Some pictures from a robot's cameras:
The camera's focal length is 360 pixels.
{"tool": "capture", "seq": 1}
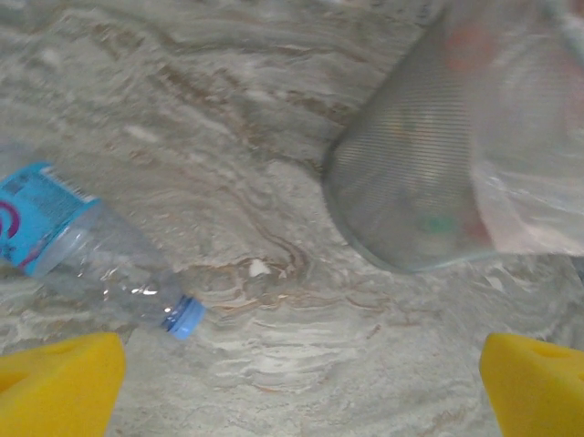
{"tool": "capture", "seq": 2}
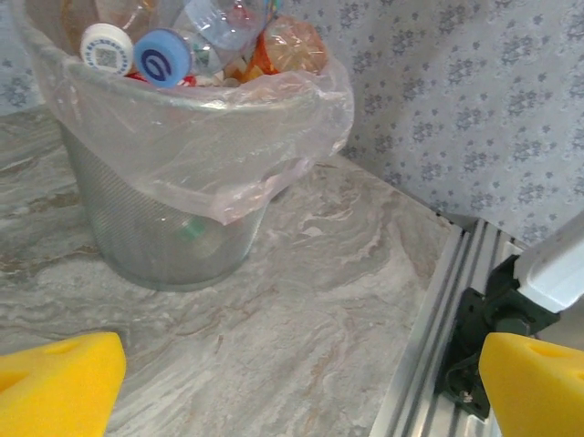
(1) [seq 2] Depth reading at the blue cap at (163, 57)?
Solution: 0.214 m
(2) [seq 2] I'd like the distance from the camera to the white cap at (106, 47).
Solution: 0.224 m
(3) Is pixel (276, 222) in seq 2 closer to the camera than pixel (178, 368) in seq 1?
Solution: no
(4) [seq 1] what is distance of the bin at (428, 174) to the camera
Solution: 0.303 m
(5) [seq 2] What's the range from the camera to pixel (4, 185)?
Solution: 0.478 m
